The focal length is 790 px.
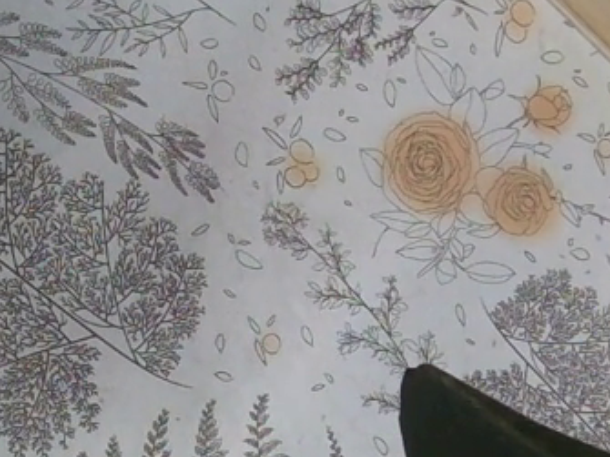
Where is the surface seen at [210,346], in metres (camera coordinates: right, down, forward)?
(-0.035, 0.043, 0.282)

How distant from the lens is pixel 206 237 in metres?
0.28

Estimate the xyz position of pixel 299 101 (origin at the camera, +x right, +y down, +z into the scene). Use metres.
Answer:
(-0.003, -0.047, 0.298)

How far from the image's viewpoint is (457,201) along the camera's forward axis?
316 millimetres

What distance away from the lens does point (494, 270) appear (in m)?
0.32

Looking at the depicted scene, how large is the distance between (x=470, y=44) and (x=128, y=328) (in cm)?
17.1

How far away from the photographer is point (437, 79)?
1.037ft

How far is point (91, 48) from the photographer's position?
0.899 ft

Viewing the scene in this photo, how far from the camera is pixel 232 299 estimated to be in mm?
286

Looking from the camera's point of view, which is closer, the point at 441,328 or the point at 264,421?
the point at 264,421

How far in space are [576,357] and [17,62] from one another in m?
0.24

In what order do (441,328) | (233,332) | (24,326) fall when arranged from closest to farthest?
(24,326) → (233,332) → (441,328)

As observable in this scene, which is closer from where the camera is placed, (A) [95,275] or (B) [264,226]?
(A) [95,275]

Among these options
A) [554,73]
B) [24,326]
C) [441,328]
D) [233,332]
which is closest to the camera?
[24,326]

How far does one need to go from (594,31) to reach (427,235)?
0.10m

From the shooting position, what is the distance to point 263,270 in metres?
0.29

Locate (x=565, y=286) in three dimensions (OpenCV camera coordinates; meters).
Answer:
(0.101, 0.024, 0.329)

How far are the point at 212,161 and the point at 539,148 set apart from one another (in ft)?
0.43

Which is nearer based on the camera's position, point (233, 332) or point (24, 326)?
point (24, 326)

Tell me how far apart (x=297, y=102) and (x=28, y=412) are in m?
0.15

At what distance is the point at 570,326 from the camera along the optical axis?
329 mm

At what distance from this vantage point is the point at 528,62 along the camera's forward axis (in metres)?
0.33

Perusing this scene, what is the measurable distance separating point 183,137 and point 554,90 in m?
0.15
